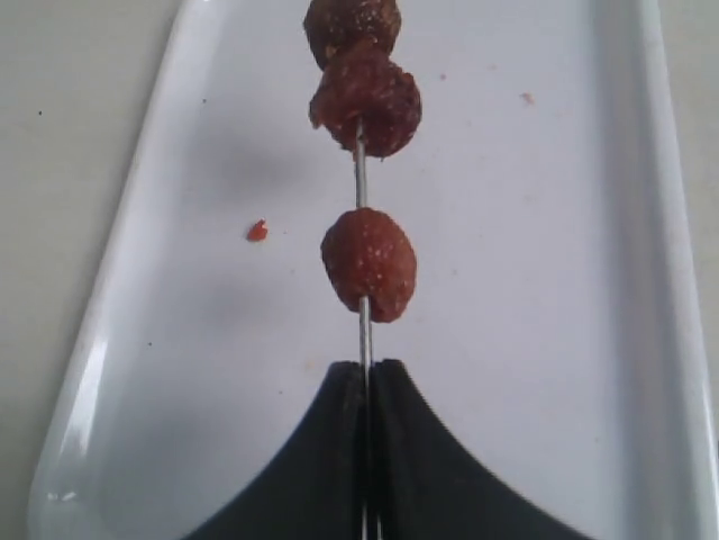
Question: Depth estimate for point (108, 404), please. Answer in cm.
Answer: 19 centimetres

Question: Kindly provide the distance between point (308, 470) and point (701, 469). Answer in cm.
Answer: 11 centimetres

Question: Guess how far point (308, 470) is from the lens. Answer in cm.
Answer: 8 centimetres

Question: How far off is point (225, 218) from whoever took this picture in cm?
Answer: 21 centimetres

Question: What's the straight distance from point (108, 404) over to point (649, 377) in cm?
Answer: 17 centimetres

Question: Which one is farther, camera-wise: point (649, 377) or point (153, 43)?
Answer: point (153, 43)

